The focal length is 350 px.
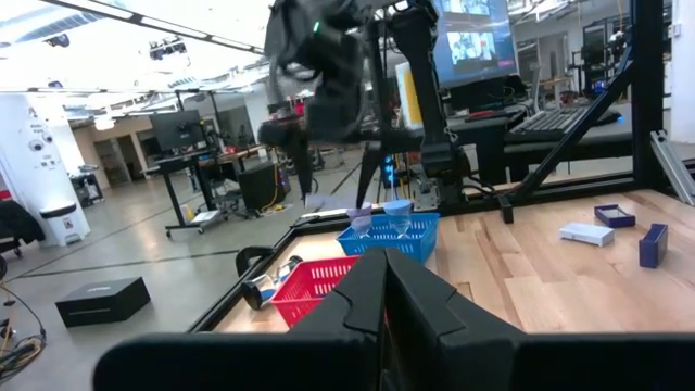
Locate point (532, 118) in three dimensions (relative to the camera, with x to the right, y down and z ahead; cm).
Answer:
(55.1, -24.2, 106.0)

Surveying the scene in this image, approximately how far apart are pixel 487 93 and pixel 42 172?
4.276 m

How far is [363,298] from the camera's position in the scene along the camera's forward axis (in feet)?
0.233

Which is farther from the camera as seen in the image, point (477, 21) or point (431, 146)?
point (477, 21)

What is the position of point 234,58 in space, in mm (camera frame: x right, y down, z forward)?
(-1443, -1739, 4333)

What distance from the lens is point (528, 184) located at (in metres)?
0.675

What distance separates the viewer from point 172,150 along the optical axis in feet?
11.082

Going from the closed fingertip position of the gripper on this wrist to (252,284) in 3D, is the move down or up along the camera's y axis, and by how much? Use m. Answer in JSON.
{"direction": "down", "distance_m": 0.110}

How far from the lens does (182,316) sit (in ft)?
6.468

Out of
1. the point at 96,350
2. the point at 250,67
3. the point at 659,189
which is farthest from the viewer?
the point at 250,67

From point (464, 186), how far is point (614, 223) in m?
0.295

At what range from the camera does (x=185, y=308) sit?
80.43 inches

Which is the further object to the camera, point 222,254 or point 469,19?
point 222,254

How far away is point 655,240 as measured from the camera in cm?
40.5

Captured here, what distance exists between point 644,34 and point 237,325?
765 mm

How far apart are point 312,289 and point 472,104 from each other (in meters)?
0.917

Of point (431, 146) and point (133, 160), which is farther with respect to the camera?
point (133, 160)

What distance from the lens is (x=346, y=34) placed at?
0.407m

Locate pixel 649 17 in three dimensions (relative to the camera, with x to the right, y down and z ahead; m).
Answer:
(0.468, -0.283, 0.546)

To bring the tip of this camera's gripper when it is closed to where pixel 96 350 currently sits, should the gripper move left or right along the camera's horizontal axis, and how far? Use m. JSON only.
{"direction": "left", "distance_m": 1.350}

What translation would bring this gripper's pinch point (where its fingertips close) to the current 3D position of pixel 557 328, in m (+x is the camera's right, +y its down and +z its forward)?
(0.193, 0.109, 0.234)

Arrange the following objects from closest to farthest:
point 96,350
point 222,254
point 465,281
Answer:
point 465,281 < point 96,350 < point 222,254

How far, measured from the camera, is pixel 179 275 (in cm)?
250.9

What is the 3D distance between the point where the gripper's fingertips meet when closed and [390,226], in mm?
540

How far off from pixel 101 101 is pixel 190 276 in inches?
125.17

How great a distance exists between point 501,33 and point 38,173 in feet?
14.187

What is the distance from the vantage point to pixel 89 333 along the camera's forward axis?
6.582 feet
